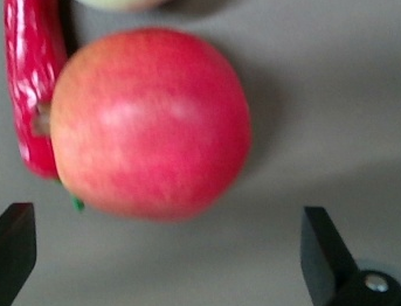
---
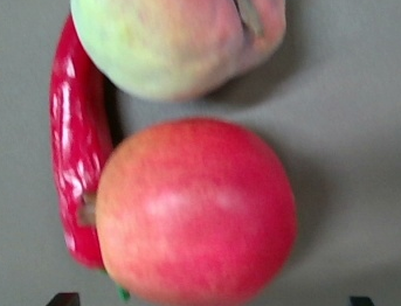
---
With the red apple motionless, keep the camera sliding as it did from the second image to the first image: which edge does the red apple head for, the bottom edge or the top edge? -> the top edge
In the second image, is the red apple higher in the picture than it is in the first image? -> no
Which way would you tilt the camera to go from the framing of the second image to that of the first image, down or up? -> down
